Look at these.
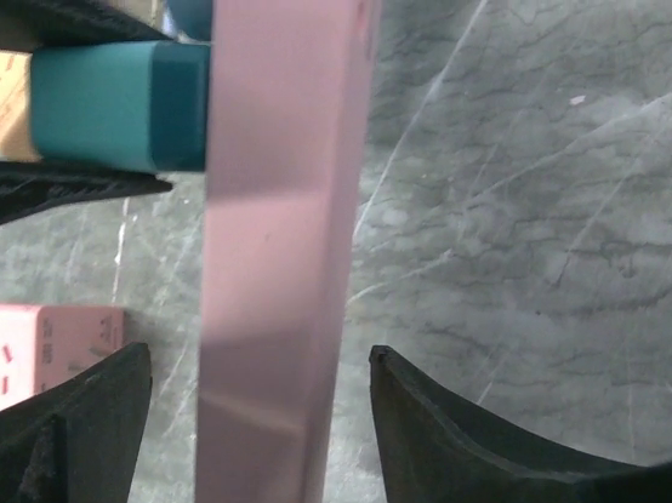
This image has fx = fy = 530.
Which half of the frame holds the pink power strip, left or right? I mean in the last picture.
left
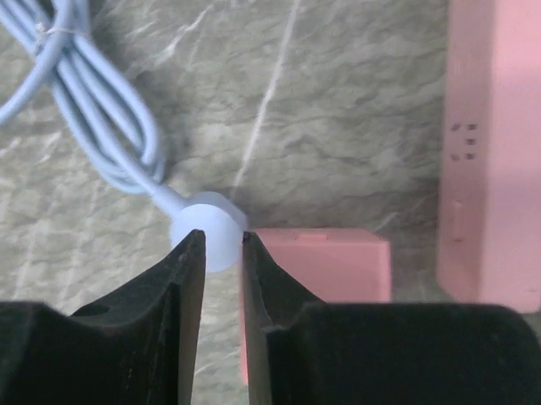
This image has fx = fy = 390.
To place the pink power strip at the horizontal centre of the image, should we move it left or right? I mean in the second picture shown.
left
